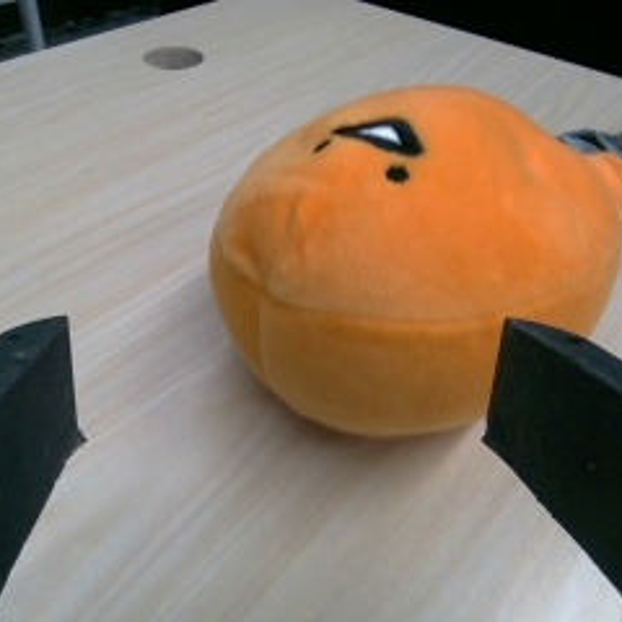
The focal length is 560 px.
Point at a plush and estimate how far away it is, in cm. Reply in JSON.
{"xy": [410, 244], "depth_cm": 15.2}
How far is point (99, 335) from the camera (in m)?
0.24
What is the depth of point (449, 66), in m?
0.47
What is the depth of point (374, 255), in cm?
15.2
